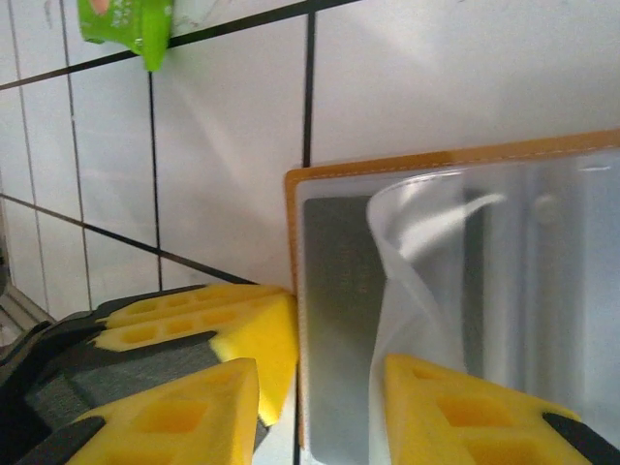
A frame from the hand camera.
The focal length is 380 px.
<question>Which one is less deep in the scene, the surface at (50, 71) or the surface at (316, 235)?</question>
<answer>The surface at (316, 235)</answer>
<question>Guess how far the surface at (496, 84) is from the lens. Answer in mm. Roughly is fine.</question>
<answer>90 mm</answer>
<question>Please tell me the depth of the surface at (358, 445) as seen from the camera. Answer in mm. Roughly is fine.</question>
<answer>121 mm</answer>
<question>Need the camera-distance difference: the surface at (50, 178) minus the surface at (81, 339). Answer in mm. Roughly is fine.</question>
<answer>177 mm</answer>
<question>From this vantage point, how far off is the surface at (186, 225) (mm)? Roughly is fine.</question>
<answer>182 mm</answer>
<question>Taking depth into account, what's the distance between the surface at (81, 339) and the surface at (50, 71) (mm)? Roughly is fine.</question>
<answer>232 mm</answer>
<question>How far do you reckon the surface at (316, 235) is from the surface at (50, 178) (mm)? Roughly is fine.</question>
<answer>268 mm</answer>
